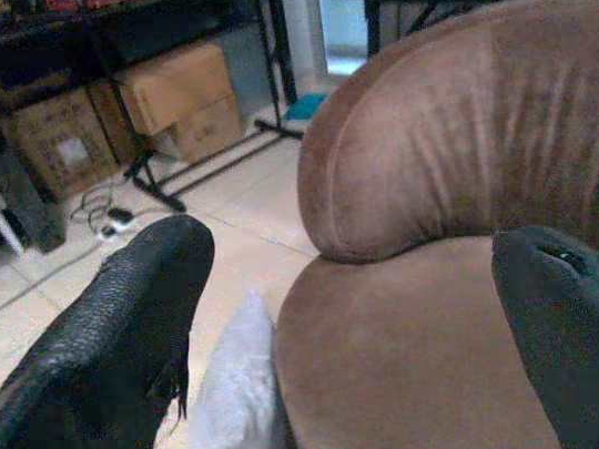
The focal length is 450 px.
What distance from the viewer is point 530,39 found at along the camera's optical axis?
2.193 ft

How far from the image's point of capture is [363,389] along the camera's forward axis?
0.569m

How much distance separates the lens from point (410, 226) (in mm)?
756

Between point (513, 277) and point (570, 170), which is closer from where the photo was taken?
point (513, 277)

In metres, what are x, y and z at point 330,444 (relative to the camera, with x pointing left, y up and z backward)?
(-0.037, -0.261, -0.546)

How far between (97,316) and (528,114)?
0.740 meters

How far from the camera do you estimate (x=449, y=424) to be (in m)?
0.512

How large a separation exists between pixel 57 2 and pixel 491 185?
1447mm

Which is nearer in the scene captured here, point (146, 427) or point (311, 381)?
point (146, 427)

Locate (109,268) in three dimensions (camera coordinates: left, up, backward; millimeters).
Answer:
(31, -7, -76)

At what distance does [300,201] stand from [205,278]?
65.4 centimetres

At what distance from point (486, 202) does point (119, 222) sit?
1292mm

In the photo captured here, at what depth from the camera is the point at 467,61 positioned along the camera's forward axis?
696 mm

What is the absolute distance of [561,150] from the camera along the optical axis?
26.02 inches

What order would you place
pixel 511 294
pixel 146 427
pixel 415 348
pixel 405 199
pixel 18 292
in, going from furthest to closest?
1. pixel 18 292
2. pixel 405 199
3. pixel 415 348
4. pixel 511 294
5. pixel 146 427

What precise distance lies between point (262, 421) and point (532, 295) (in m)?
0.600

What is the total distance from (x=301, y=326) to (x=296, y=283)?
10.5 centimetres

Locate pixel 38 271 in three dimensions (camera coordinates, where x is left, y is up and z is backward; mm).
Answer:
(872, -155, -1554)

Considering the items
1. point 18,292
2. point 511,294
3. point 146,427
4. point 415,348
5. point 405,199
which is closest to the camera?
point 146,427

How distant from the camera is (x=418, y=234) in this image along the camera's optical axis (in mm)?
771

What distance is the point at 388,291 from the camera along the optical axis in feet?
2.272

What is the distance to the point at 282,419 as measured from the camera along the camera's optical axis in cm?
65.0
